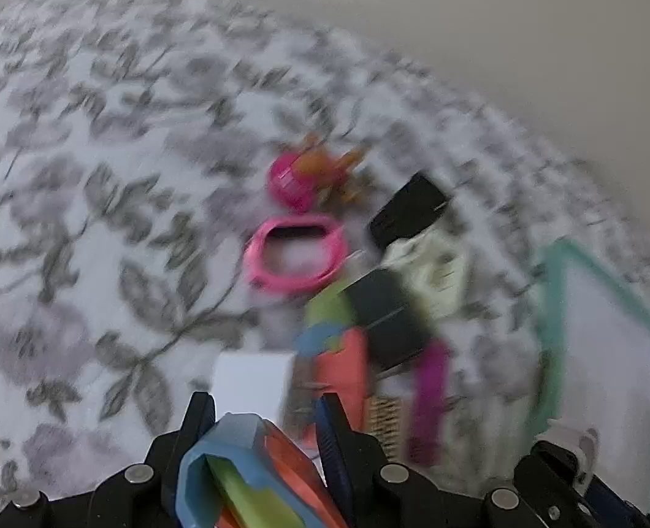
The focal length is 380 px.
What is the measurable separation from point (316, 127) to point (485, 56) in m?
0.300

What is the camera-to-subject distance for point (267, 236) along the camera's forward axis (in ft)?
0.773

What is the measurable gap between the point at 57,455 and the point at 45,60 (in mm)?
417

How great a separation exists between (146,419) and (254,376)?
6.8 cm

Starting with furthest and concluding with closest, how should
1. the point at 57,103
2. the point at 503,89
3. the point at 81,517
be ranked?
the point at 503,89 → the point at 57,103 → the point at 81,517

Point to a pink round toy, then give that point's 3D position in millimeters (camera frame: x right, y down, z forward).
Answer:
(294, 181), at (-18, -52, 232)

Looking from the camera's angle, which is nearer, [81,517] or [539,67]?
[81,517]

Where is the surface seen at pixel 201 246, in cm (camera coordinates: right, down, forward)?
(-7.8, -1.2, 23.1)

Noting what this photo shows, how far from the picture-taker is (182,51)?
34.0cm

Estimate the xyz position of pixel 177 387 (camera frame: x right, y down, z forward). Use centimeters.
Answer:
(-7.9, 6.7, 18.5)

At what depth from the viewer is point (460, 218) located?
30.7 cm

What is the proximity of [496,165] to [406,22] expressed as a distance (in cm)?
23.4

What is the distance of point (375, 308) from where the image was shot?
0.656 feet

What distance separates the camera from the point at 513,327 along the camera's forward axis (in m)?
0.270

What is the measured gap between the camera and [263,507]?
6.0cm

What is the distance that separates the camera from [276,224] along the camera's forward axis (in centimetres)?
23.4

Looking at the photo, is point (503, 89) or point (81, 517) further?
point (503, 89)

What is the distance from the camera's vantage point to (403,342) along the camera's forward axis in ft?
0.634
